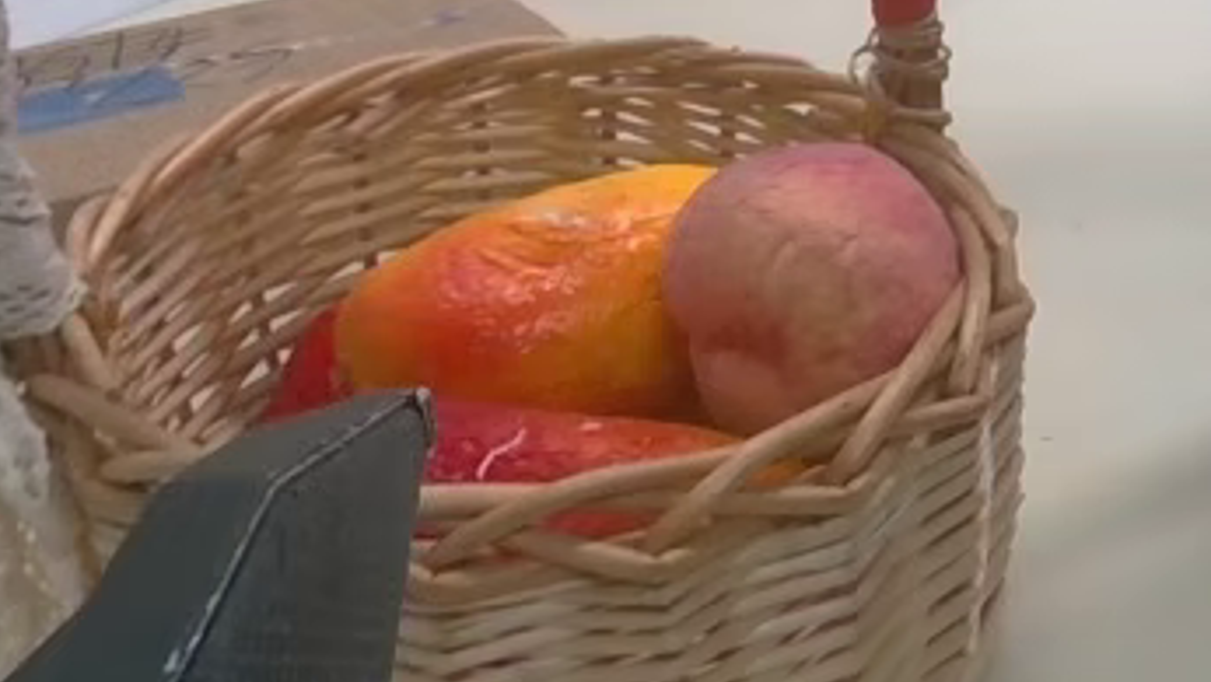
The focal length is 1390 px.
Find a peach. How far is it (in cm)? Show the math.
Pixel: (810, 257)
Endpoints: (677, 321), (946, 222)
Size in the image = √((946 − 677)² + (321 − 222)²) = 287 px
Physical size ≈ 5.6 cm
Distance from the camera = focal length × physical size ÷ size in the image = 1390 × 5.6 ÷ 287 = 27.1 cm
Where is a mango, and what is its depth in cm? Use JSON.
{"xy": [530, 306], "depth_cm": 28.4}
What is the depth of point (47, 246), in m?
0.195
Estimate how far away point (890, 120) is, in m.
0.296
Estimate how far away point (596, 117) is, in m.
0.360
